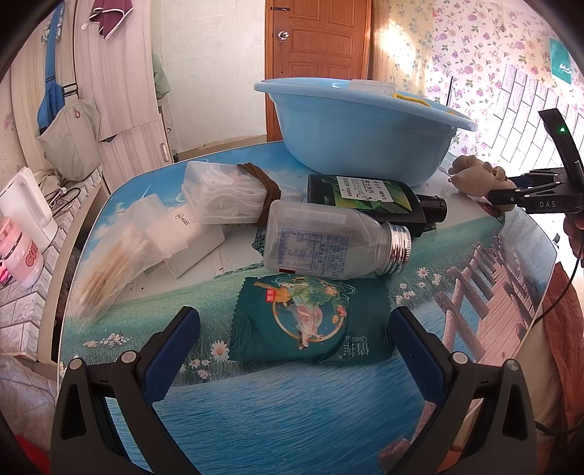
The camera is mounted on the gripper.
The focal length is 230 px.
What distance separates the green packet at <310, 322> from the spot at <283, 90>?
(A) 161 mm
(B) 338 mm
(C) 713 mm

A

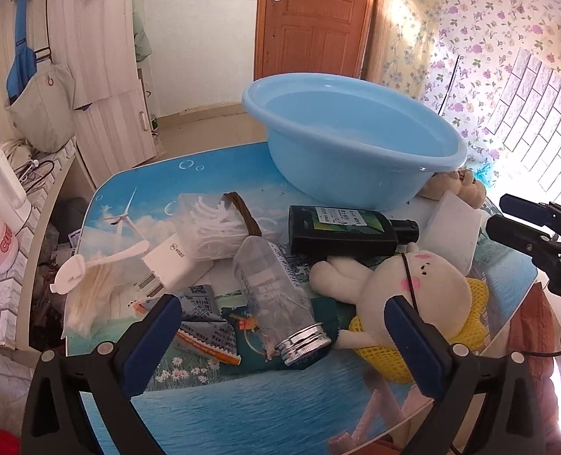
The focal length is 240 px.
What distance separates the white plush bunny at <415, 286> from the silver cap at <303, 345>?
(A) 73 mm
(B) 148 mm

A

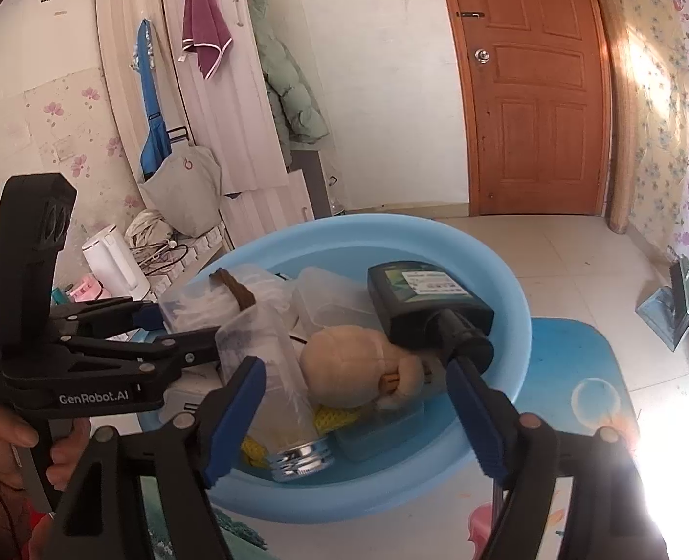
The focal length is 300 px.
What distance separates the spot at <306, 147> from the dark bottle at <423, 302>?
(A) 695 mm
(B) 1346 mm

B

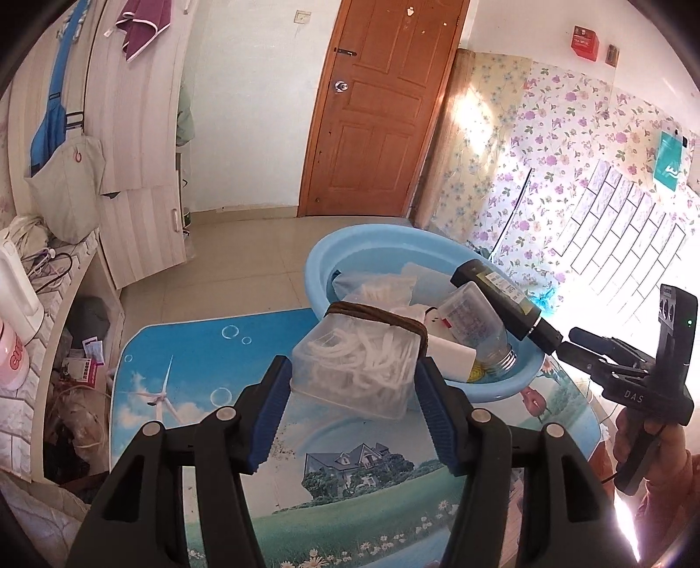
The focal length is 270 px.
What distance separates the spot at <295, 511> from the spot at <572, 200>?
(A) 1576 mm
(B) 572 mm
(C) 949 mm

A

